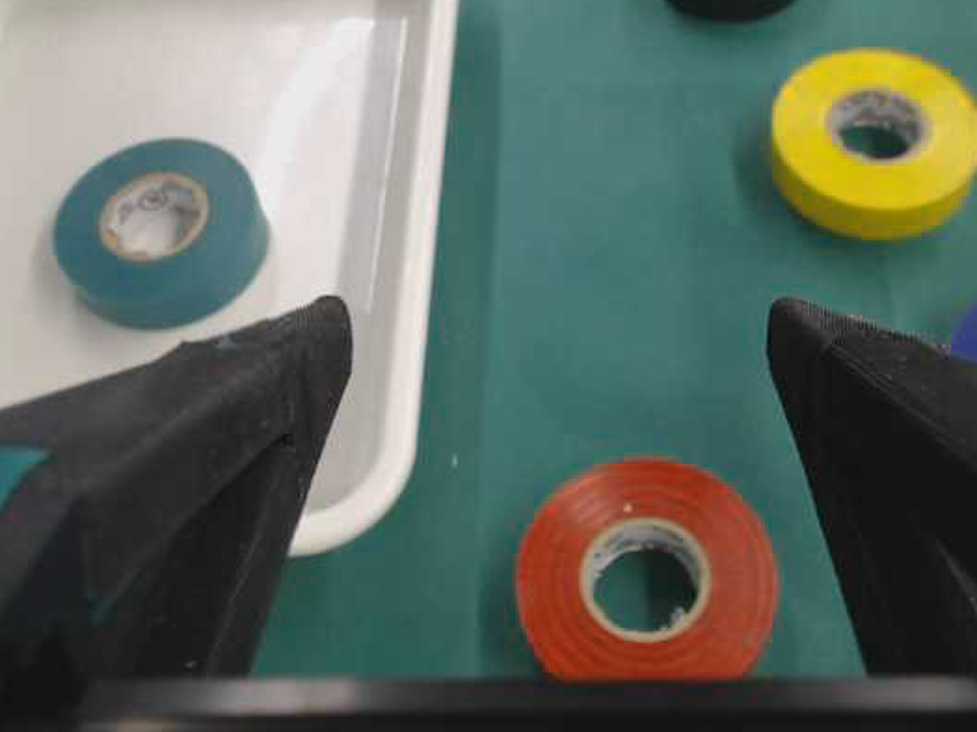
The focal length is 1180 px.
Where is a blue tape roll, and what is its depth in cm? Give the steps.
Location: (160, 230)
Opposite edges: (71, 279), (254, 188)
Size in pixels = √((254 − 71)² + (279 − 188)²) = 204 px
Physical size ≈ 6.9 cm
Depth = focal length × physical size ÷ size in pixels = 1180 × 6.9 ÷ 204 = 39.9 cm
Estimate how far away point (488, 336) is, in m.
0.405
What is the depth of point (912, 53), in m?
0.467
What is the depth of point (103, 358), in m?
0.406
